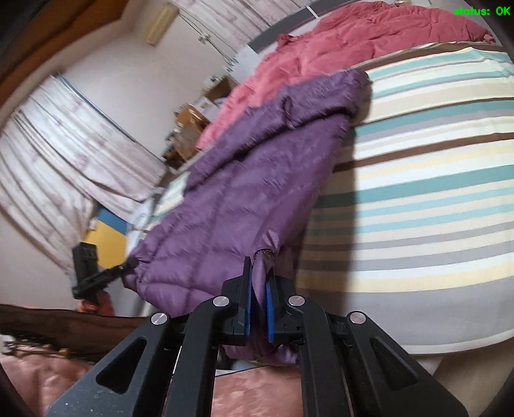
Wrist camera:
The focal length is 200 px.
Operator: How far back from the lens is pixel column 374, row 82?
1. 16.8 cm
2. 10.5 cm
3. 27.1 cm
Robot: 3.
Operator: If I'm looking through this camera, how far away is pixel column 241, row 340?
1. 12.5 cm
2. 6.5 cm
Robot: 2.
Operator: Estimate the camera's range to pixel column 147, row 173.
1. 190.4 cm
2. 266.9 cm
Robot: 1.
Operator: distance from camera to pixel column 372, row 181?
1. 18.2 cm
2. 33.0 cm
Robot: 1.
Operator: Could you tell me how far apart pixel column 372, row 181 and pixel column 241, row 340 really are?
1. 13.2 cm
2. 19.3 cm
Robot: 2.
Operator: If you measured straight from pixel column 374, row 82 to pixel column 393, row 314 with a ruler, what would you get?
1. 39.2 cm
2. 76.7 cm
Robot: 1.
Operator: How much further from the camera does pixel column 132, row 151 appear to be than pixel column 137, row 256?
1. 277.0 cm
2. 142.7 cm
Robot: 2.
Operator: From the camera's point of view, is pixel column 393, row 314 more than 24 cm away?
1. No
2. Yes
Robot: 1.
